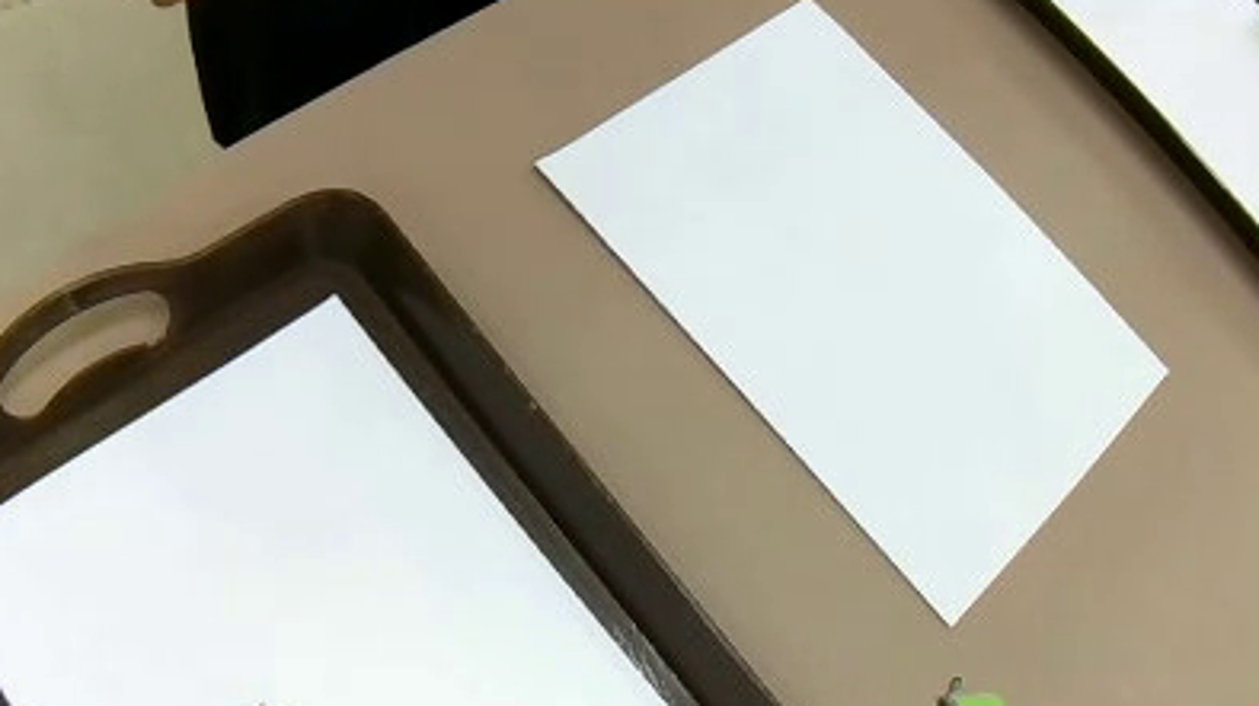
the sheet at (877, 295) span: 11.6 in.
the sheet at (877, 295) z-depth: 22.3 in.
